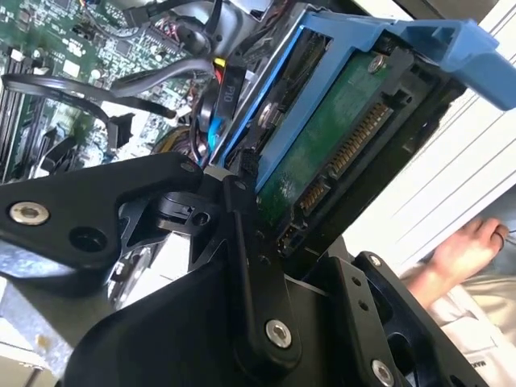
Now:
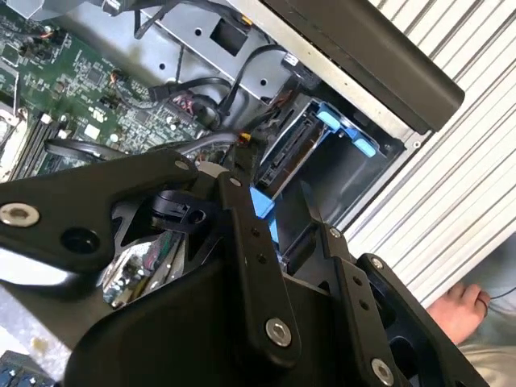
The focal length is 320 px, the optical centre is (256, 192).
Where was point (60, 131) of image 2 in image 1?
[35, 70]
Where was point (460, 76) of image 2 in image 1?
out of view
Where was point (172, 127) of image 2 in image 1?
[158, 58]
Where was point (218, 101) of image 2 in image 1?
[204, 22]
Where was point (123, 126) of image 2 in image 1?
[104, 60]
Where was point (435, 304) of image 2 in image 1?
[448, 240]
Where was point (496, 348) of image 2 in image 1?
[508, 278]
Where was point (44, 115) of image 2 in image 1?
[14, 51]
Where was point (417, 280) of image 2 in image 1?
[431, 215]
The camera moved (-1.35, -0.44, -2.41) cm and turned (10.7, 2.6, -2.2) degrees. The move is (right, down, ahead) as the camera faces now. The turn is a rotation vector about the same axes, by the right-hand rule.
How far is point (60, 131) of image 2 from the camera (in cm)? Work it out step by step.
Same point in image 1: (35, 70)
Lens distortion: small
Without the rotation = (35, 70) rotated by (-10.7, -2.6, 2.2) degrees = (29, 124)
Shift in x = 29 − 60 = -31 px
Pixels from centre = 29 − 256 = -227 px
Depth = (focal length × move right − pixels from centre × move ahead) ÷ shift = (320 × (-1.35) − (-227) × (-2.41)) ÷ (-31) = (-432 − 547.07) ÷ (-31) = -979.07 ÷ (-31) = 31.6 cm
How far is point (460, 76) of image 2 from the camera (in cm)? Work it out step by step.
Same point in image 1: out of view, so can't triangulate
Depth by eye ≈ 35.0 cm
